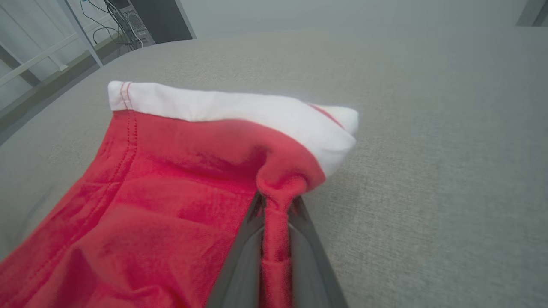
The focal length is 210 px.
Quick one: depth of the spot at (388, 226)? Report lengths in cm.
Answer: 12.2 cm
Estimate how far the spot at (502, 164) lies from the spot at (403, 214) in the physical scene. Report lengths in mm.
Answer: 73 mm
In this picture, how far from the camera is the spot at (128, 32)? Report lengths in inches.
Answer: 40.7 in
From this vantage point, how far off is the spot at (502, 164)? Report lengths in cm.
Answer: 12.4 cm
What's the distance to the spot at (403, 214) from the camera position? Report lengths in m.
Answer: 0.123 m
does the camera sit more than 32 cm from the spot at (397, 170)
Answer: no
